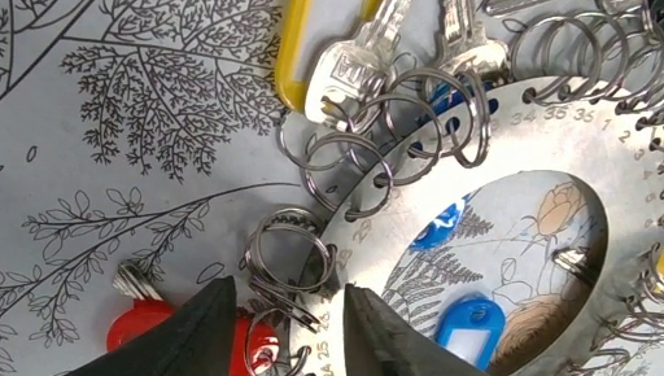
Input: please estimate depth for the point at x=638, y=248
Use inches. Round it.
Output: I'd estimate 8 inches.
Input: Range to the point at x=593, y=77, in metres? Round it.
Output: Roughly 0.16 metres from the viewpoint.
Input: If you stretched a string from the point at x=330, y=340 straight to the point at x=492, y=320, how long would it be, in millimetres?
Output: It's about 61 millimetres.
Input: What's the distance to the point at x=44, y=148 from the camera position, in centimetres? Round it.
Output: Close to 12 centimetres.
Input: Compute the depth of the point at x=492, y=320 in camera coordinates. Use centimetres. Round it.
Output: Around 19 centimetres.
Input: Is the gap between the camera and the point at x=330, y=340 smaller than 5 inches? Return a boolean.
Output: false
